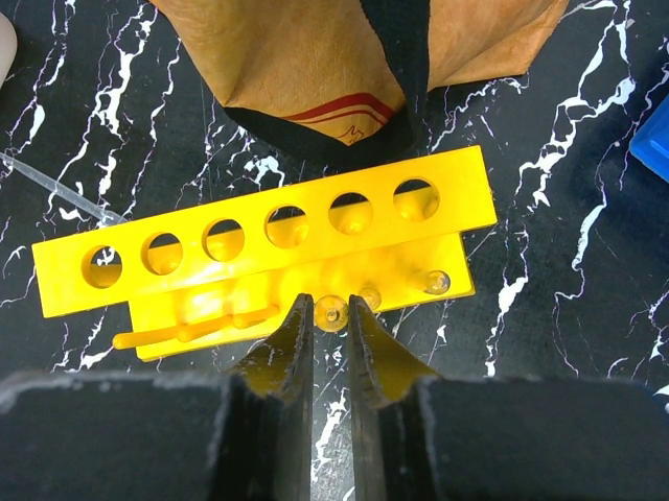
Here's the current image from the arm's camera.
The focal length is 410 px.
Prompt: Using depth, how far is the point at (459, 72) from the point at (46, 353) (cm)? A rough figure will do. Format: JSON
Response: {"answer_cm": 35}

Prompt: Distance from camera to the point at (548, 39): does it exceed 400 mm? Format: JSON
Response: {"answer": false}

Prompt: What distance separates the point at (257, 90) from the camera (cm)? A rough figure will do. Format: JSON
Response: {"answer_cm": 13}

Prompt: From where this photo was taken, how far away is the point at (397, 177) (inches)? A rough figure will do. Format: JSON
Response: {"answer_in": 8}

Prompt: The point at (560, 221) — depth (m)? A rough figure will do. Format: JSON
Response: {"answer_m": 0.28}

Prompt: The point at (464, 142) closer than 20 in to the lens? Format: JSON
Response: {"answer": true}

